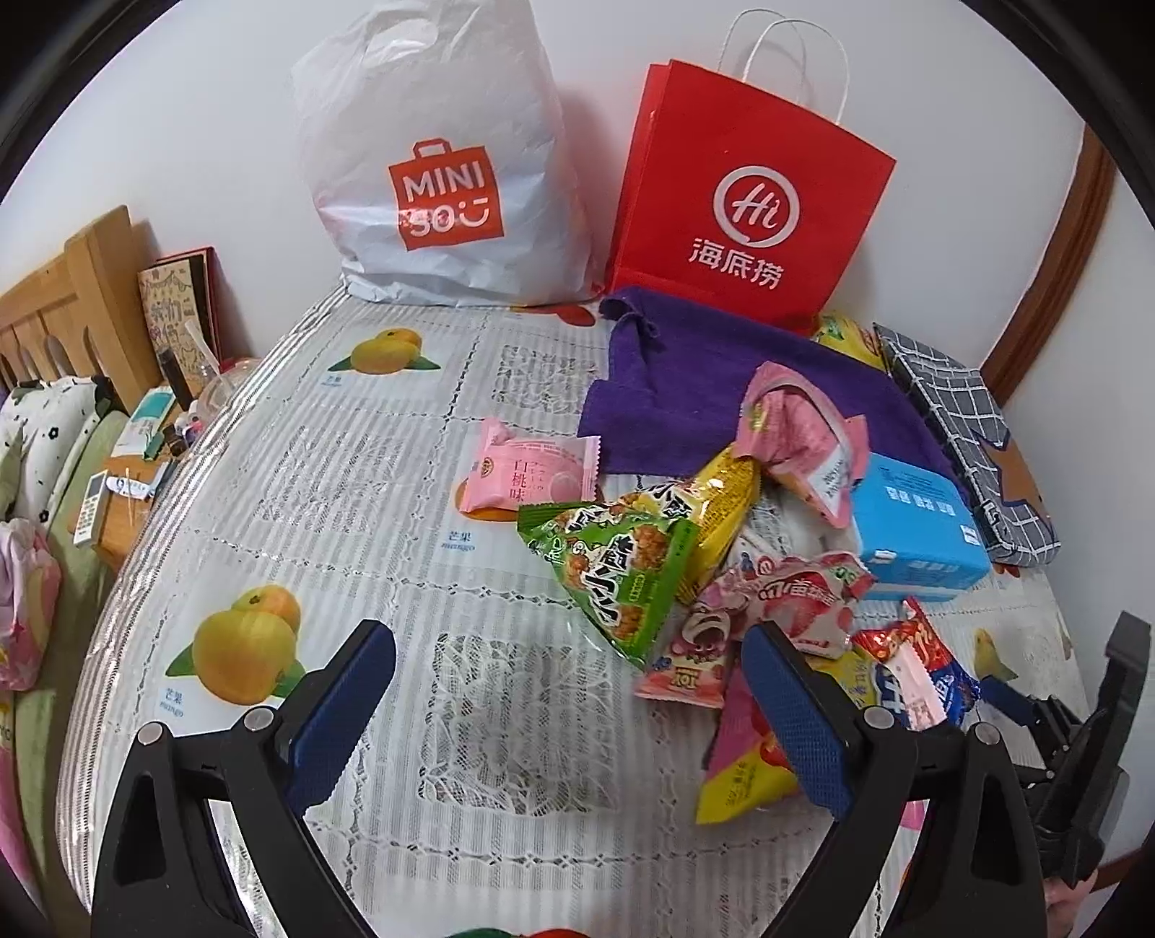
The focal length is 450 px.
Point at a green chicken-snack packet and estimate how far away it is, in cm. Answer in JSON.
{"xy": [615, 558], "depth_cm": 17.6}
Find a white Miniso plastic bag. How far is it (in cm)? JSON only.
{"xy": [439, 170], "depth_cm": 27.2}
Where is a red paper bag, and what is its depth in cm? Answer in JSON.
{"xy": [748, 203], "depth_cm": 31.6}
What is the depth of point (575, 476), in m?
0.241
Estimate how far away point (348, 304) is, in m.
0.357
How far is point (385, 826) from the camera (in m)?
0.126
